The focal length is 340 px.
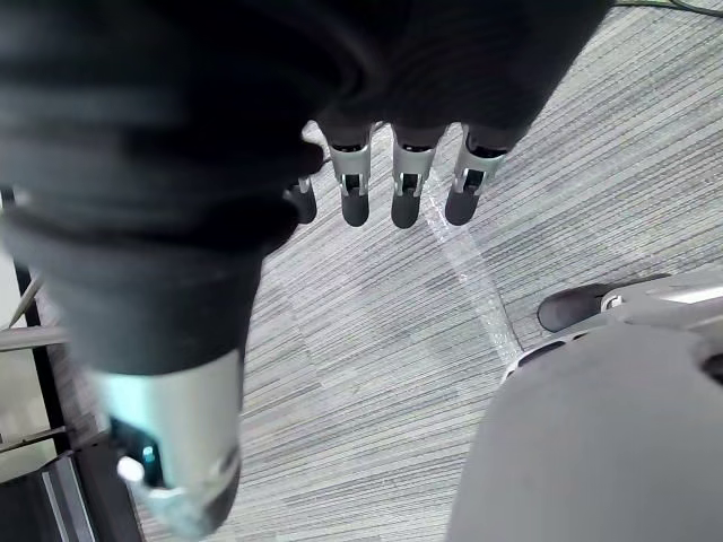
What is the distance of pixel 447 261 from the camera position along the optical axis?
58.2cm

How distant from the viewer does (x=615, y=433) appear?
12.0cm

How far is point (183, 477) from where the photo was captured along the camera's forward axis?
7.5 centimetres

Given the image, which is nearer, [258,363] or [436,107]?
[436,107]

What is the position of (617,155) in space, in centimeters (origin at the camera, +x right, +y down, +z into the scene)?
(35.8, -17.6, 46.9)

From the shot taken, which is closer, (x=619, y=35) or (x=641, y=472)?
(x=641, y=472)

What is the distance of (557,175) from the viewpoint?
1.645 feet

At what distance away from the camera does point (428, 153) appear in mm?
143

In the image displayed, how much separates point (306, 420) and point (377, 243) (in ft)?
1.37

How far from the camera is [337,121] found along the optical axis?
0.260 ft

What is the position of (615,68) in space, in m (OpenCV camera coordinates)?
(0.355, -0.294, 0.465)

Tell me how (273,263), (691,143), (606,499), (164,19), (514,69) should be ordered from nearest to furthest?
(164,19), (514,69), (606,499), (691,143), (273,263)

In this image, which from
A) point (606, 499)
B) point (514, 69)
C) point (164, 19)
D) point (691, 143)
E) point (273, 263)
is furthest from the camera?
point (273, 263)

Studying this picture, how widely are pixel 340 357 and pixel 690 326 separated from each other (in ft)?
1.88

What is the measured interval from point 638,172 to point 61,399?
1854mm

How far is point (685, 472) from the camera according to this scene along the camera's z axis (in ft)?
0.32

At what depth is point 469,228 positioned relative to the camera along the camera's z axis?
561 millimetres

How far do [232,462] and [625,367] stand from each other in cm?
15.9

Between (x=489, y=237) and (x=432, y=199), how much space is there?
0.12 metres

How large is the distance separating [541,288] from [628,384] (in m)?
0.42

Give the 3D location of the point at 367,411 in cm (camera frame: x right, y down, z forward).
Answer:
(2.9, 25.0, 67.9)

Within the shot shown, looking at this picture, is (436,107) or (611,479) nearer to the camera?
(436,107)

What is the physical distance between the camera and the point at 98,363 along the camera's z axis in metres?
0.06
